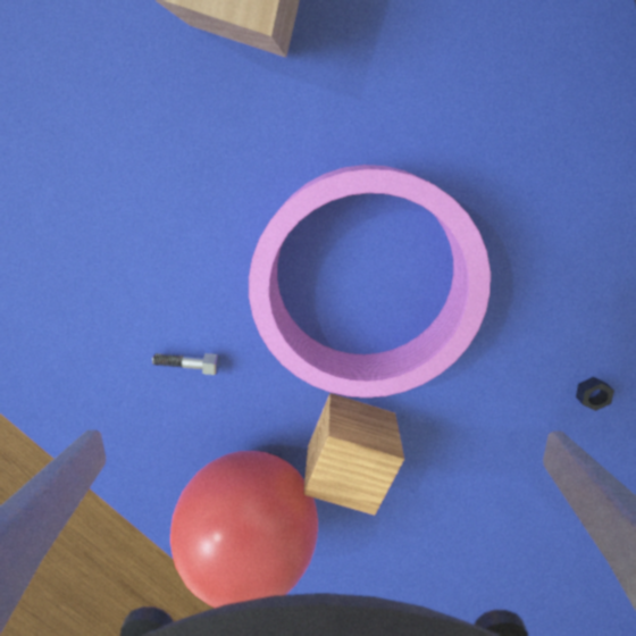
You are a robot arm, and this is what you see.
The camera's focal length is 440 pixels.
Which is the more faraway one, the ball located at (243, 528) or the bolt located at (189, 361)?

the bolt

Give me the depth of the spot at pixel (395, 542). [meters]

0.250m

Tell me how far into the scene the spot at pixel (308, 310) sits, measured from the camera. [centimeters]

19.7cm

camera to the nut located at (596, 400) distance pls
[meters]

0.205m

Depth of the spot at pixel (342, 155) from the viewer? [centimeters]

17.1cm

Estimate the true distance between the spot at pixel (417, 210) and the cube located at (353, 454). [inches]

4.1in

